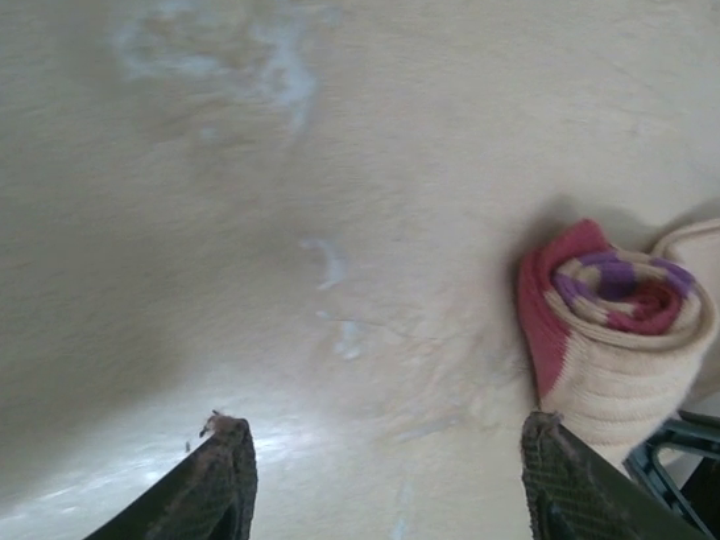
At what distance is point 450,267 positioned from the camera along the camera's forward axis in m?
0.151

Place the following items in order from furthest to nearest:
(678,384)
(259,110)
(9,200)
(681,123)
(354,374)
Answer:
1. (681,123)
2. (678,384)
3. (354,374)
4. (259,110)
5. (9,200)

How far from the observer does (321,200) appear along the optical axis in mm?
125

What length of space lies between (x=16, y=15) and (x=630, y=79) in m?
0.187

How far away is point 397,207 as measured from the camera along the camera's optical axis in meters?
0.137

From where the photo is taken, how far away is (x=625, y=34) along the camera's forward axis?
17.9 cm

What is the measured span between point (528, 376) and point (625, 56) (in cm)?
12.1

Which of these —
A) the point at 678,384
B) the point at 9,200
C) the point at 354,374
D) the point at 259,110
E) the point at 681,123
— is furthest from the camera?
the point at 681,123

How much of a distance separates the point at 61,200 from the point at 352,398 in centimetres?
8.3

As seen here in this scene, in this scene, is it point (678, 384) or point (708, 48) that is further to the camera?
point (708, 48)

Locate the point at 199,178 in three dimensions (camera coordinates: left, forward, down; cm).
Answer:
(3.4, 10.9, -1.9)

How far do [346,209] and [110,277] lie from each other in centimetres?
5.5

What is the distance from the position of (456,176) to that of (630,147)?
9.0cm

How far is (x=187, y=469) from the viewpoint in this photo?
7.4 centimetres

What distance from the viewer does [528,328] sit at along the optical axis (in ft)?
0.543

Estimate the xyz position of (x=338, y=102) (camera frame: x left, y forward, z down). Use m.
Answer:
(0.005, 0.123, -0.040)

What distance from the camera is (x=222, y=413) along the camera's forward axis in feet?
0.395

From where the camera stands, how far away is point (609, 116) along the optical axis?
7.13 inches

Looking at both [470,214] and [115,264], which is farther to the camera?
[470,214]

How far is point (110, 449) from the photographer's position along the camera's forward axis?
0.108 meters

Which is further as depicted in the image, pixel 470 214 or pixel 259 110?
pixel 470 214

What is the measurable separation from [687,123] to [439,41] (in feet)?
0.457

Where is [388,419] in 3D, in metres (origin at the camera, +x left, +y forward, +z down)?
(-0.008, 0.147, 0.043)
